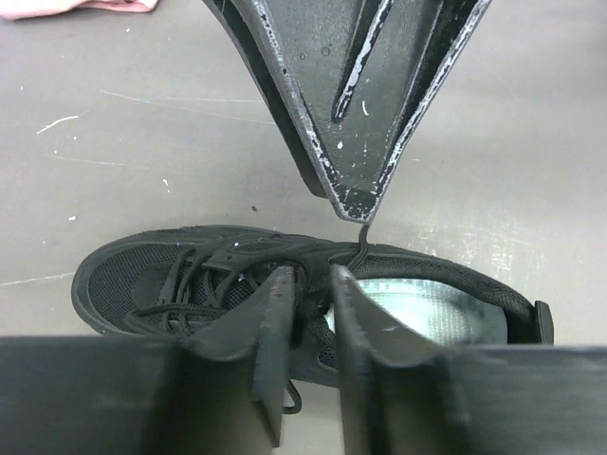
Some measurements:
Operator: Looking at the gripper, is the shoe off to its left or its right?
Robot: Left
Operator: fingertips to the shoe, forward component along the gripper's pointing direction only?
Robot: 30mm
